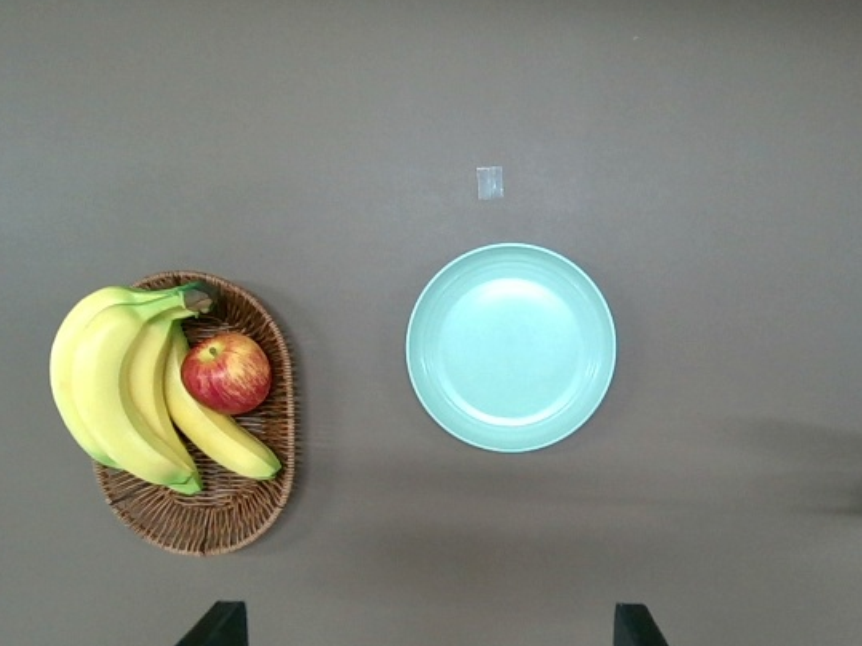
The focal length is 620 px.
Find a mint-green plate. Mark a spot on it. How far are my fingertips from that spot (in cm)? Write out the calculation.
Where the fingertips would meet: pixel (433, 617), depth ≈ 16.4 cm
Mint-green plate: pixel (510, 334), depth ≈ 60.4 cm
Forward = object depth − fingertip depth = 60.4 − 16.4 = 44.0 cm
Right of the fingertips ≈ 4.8 cm
Down from the fingertips ≈ -10.9 cm
Distance = √(forward² + right² + down²) = √(44.0² + 4.8² + (-10.9)²) = 45.6 cm
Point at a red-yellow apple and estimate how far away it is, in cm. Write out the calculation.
Pixel: (227, 371)
Edge pixels: (191, 393), (266, 355)
Size in pixels = √((266 − 191)² + (393 − 355)²) = 84 px
Real size ≈ 7.6 cm
Distance from the camera = focal length × real size ÷ size in pixels = 620 × 7.6 ÷ 84 = 56.1 cm
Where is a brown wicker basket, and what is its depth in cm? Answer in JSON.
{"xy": [216, 520], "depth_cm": 63.3}
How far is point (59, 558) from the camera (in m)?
0.658
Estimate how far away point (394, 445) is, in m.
0.627
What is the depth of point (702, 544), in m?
0.621
